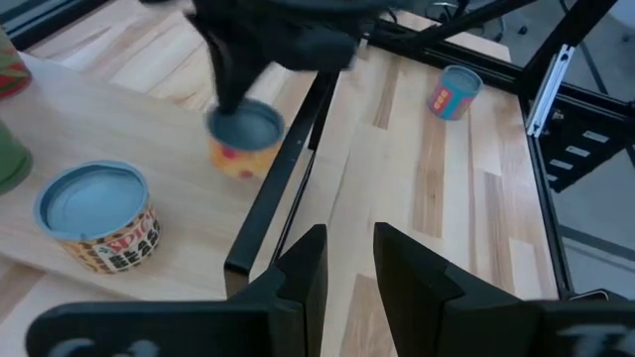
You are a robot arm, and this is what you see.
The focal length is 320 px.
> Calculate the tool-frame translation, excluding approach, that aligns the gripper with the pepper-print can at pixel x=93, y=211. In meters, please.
Go 0.165 m left and 0.038 m down.
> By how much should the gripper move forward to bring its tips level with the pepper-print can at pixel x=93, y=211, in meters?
0.099 m along the approach axis.
